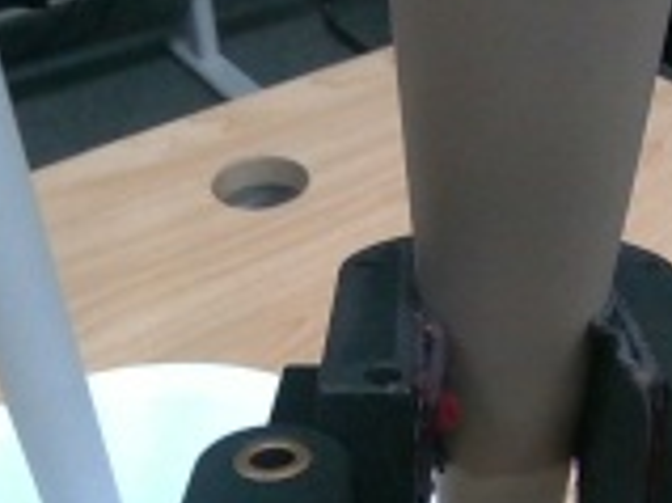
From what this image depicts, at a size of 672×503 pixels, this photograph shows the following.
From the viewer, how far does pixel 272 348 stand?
0.382m

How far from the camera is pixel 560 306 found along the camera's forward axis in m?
0.082

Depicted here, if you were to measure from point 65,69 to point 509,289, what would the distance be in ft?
6.423

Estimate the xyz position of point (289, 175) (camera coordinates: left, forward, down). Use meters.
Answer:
(0.023, 0.487, -0.039)

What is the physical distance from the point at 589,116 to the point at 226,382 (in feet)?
0.963

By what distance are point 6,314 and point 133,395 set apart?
0.497ft

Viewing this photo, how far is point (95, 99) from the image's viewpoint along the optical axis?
1.819 m

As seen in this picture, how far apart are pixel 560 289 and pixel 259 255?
0.356 meters

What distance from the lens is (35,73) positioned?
191.6cm

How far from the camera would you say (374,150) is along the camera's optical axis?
1.647 feet

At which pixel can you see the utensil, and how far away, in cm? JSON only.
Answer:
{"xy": [534, 99], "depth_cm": 6.8}

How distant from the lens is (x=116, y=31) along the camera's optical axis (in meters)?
2.056

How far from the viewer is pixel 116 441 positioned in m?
0.334

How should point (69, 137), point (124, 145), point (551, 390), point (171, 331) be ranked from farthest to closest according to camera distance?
point (69, 137), point (124, 145), point (171, 331), point (551, 390)

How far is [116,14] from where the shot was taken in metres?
2.123

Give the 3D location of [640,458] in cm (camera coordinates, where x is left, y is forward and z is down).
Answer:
(-2.6, 7.5, 1.8)

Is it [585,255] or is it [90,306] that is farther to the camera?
[90,306]

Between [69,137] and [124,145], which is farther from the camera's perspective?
[69,137]
